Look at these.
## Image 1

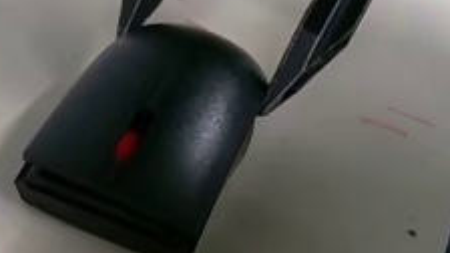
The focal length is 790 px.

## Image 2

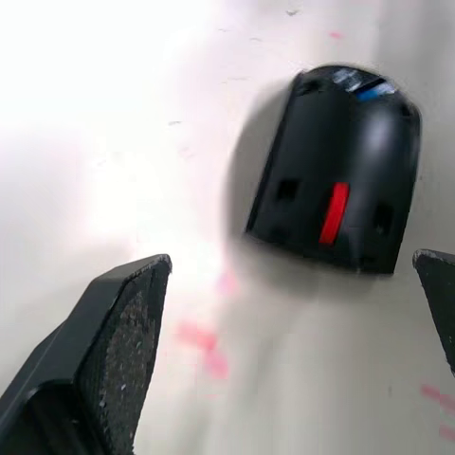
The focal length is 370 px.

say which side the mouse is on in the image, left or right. right
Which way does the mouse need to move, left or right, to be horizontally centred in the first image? right
